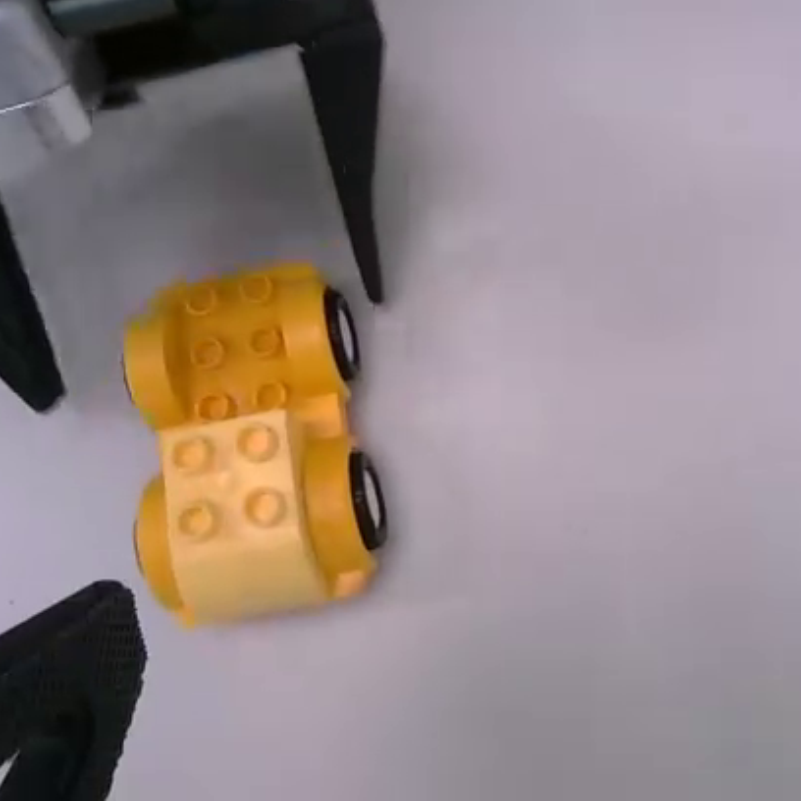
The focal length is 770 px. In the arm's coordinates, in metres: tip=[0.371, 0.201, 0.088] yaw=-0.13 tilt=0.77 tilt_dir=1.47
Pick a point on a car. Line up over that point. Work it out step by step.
Car: at (256, 320)
Going straight down, the gripper lands at: (523, 605)
Gap right in the image: about -0.069 m
Gap up in the image: about 0.073 m
Image right, in the arm's axes = (cos(yaw), sin(yaw)) = (cos(-0.13), sin(-0.13)) = (0.992, -0.130)
Image up, in the arm's axes = (-sin(yaw), cos(yaw)) = (0.130, 0.992)
Move = gap right * image right + gap up * image up = -0.069 * (0.992, -0.130) + 0.073 * (0.130, 0.992) = (-0.059, 0.081) m
New position = tip + move = (0.371, 0.201) + (-0.059, 0.081) = (0.312, 0.282) m
Distance to move = sqrt((-0.059)^2 + 0.081^2) = 0.100 m
Lined up already (within 0.02 m)? 0.100 >= 0.02, so no
